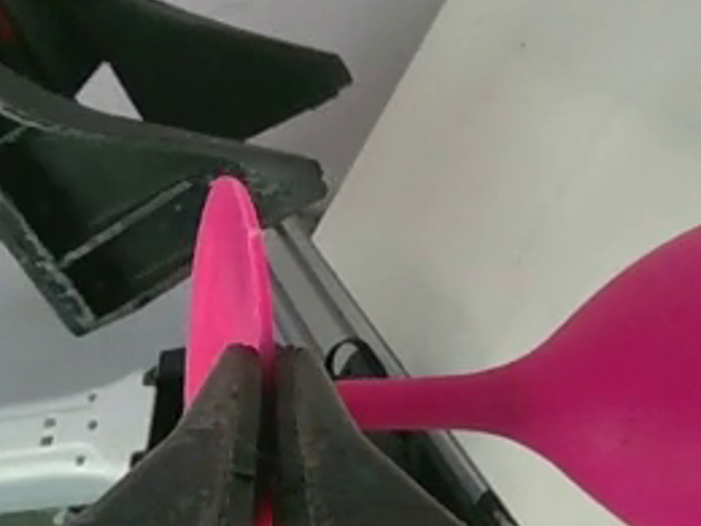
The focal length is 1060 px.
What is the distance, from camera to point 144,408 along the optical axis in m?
0.52

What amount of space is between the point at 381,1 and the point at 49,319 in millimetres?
354

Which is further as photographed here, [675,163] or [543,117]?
[543,117]

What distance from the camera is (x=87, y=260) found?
12.03 inches

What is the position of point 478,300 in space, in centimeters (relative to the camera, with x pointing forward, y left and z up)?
(59.2, -7.0, -2.1)

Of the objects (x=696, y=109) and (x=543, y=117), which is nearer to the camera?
(x=696, y=109)

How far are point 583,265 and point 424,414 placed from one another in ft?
1.20

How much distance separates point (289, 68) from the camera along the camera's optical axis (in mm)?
388

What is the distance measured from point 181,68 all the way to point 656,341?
0.25 m

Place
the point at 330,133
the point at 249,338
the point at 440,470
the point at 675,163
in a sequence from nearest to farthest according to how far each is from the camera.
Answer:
the point at 249,338 < the point at 675,163 < the point at 440,470 < the point at 330,133

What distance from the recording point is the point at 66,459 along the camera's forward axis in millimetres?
525

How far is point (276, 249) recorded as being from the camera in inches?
32.27

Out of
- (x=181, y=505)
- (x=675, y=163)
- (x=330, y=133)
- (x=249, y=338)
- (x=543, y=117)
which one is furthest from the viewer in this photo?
(x=330, y=133)

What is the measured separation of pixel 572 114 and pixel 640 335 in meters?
0.42

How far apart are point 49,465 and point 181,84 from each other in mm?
236

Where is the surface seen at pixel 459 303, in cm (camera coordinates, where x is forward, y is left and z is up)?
(60.6, -6.1, -2.3)

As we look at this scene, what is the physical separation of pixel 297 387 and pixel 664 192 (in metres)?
0.41

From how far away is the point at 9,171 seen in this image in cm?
29.2

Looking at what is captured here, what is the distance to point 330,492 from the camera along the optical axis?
9.3cm

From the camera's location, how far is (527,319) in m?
0.55

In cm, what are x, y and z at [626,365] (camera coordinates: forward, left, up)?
(17.8, -4.6, -1.7)

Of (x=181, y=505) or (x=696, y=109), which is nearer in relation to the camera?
(x=181, y=505)

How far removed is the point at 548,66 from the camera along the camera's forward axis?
61.1cm
